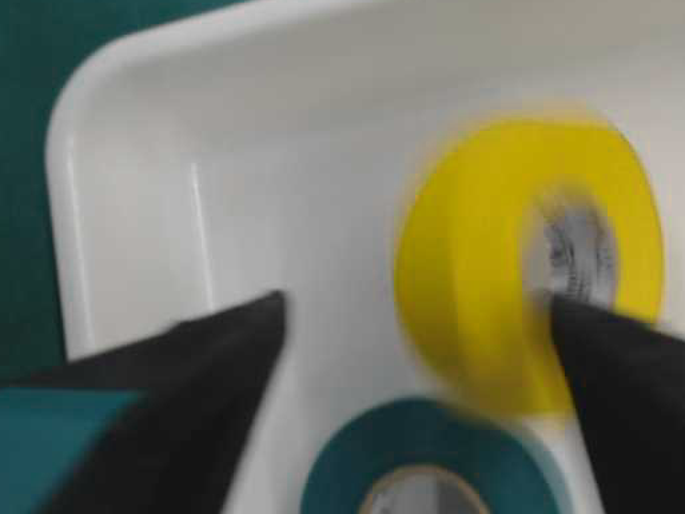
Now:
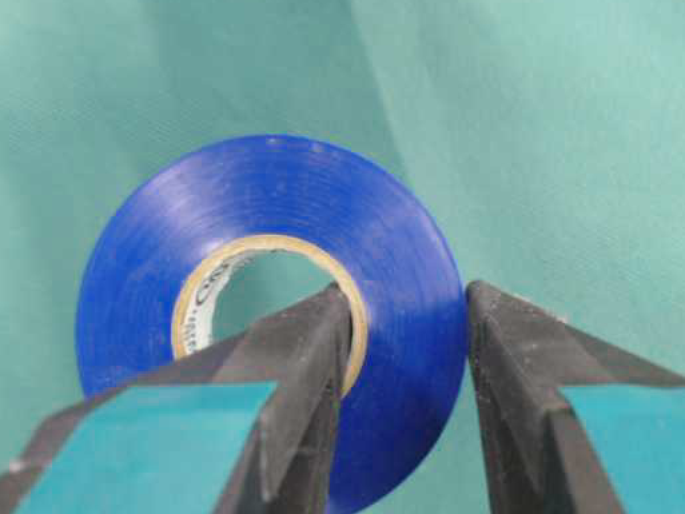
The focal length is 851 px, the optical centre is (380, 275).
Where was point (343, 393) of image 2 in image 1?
moved
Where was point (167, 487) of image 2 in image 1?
on the gripper
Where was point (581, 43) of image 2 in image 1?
out of view
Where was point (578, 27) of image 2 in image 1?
out of view
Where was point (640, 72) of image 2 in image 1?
out of view
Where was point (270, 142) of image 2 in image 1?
moved
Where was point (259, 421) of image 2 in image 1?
on the gripper
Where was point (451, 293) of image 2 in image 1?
moved
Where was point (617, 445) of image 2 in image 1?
on the gripper
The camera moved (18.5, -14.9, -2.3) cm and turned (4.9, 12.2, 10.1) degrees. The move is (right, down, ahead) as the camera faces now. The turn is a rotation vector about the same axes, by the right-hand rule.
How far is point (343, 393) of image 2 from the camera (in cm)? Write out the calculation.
Match in image 1: it moved, so can't triangulate
Depth by eye ≈ 14.7 cm
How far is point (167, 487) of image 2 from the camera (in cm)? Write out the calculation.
Match in image 1: it moves with the camera, so can't triangulate
Depth by eye ≈ 7.7 cm
